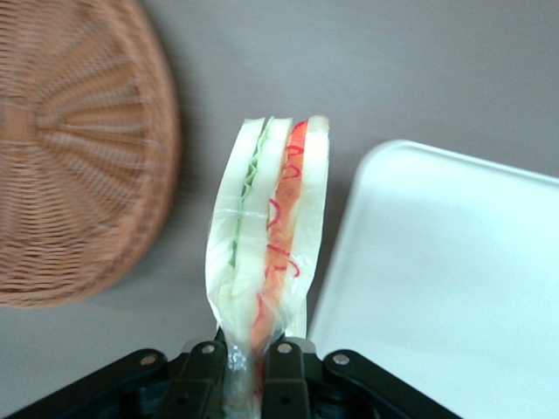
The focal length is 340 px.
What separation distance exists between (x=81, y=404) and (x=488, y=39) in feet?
1.031

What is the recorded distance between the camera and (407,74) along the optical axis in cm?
25.8

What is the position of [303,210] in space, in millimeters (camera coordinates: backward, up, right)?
(-143, 1, 9)

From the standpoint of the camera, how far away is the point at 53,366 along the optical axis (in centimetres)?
35.8

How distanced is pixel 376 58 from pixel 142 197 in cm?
20.4

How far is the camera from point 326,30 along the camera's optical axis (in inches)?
10.03

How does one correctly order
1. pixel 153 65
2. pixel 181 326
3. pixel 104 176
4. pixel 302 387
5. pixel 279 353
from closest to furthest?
pixel 302 387
pixel 279 353
pixel 153 65
pixel 104 176
pixel 181 326

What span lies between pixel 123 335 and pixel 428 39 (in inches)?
14.96

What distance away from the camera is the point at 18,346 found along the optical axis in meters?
0.355

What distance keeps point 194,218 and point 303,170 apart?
17.1 centimetres

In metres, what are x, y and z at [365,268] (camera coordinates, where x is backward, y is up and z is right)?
(-0.299, -0.048, 0.074)

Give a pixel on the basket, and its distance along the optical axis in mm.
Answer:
(79,157), 283 mm

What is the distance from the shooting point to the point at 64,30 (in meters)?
0.258

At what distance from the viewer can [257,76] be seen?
26.6 cm

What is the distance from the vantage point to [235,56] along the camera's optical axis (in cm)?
26.4

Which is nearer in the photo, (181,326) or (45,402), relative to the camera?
(45,402)

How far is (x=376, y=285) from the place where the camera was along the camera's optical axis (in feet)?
0.994
